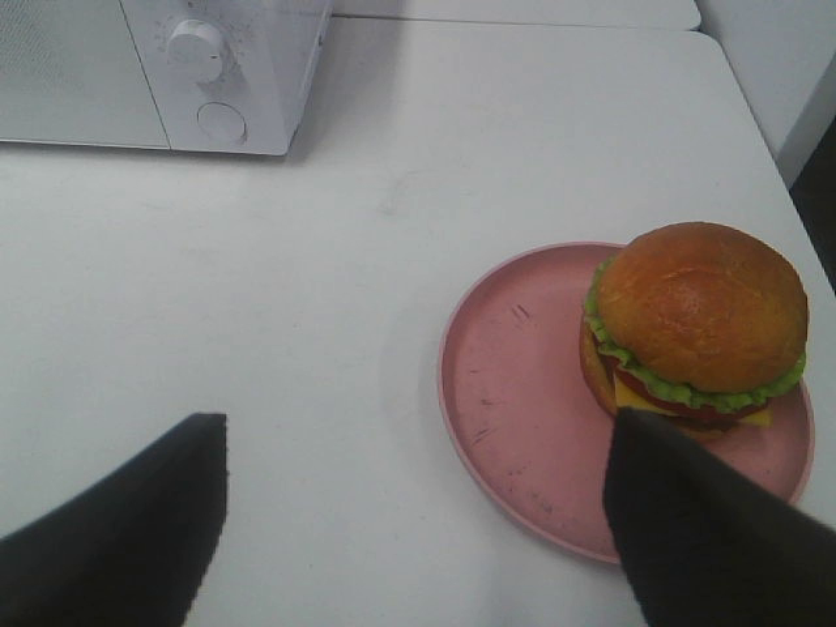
* **required lateral move for the microwave at (x=158, y=67):** left
* **L/R of the pink plate at (x=510, y=379) w.r.t. gripper:** right
* **L/R of the burger at (x=699, y=320) w.r.t. gripper:** right
* **approach-axis distance from the fingertips to the burger at (x=699, y=320):** 0.183 meters
